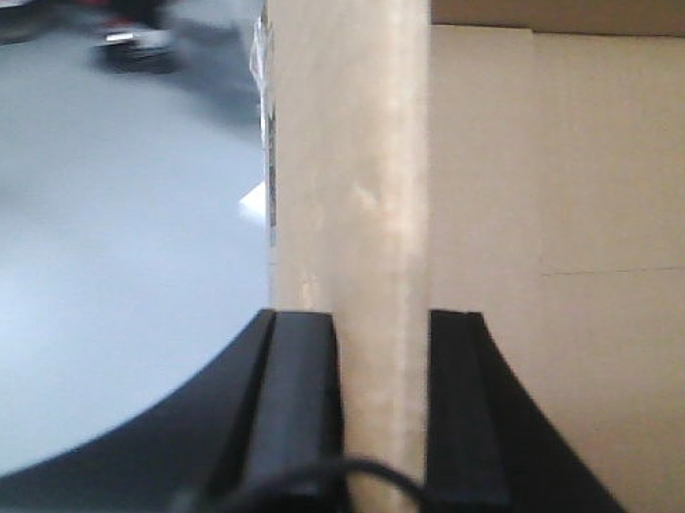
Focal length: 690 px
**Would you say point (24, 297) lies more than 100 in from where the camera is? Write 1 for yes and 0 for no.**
0

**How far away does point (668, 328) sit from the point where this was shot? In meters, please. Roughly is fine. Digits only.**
0.35

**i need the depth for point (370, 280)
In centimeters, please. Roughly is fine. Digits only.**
9

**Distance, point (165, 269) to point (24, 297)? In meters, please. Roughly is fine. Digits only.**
0.31

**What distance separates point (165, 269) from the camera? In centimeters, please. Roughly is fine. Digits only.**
169

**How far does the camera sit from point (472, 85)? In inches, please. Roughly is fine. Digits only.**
14

